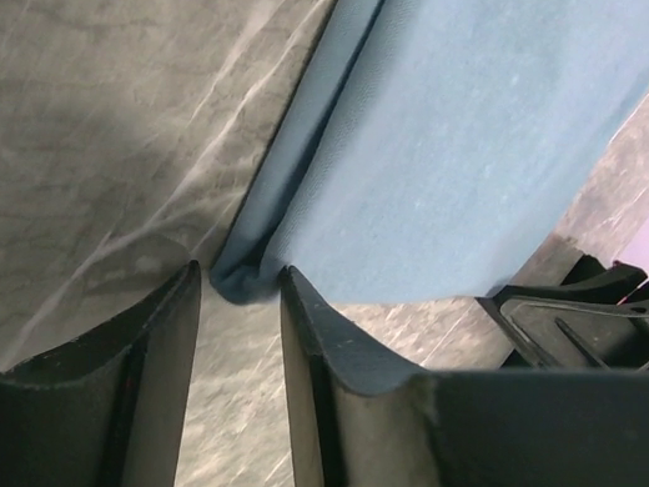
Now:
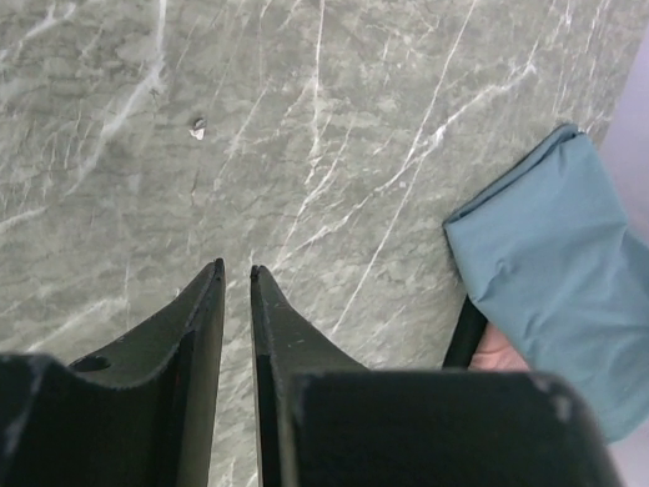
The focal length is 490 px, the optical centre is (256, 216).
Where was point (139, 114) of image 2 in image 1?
out of view
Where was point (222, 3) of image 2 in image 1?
out of view
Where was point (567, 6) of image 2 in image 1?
out of view
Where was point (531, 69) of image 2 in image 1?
out of view
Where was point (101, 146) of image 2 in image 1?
out of view
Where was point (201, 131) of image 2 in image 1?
out of view
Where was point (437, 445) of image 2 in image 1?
on the gripper
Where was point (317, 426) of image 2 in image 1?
on the gripper
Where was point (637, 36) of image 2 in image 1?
out of view
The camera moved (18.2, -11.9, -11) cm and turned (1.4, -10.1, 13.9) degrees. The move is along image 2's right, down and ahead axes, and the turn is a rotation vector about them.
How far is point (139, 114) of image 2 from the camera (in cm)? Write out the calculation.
In image 1: out of view, so can't triangulate
Depth ≈ 25.9 cm
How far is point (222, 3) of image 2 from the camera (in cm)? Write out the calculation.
In image 1: out of view, so can't triangulate
Depth ≈ 26.5 cm
